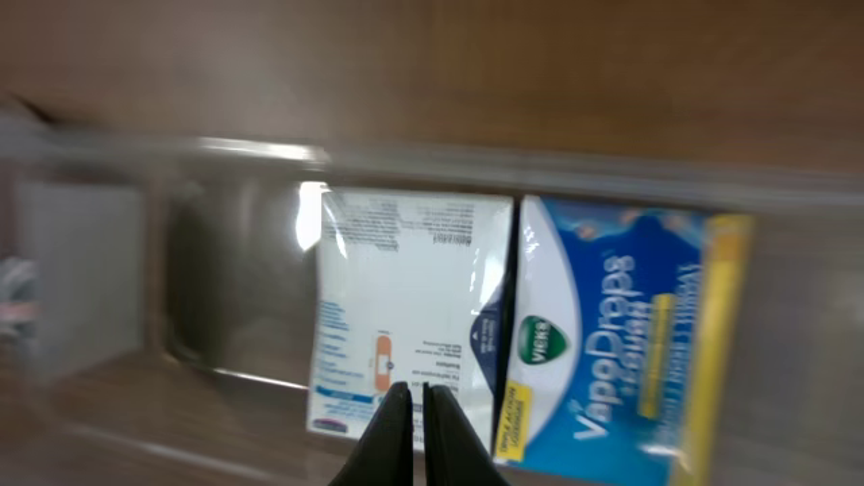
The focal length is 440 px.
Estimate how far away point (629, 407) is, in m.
0.167
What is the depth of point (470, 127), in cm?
21.0
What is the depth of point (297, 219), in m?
0.233
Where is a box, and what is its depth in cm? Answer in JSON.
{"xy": [610, 411], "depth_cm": 16.8}
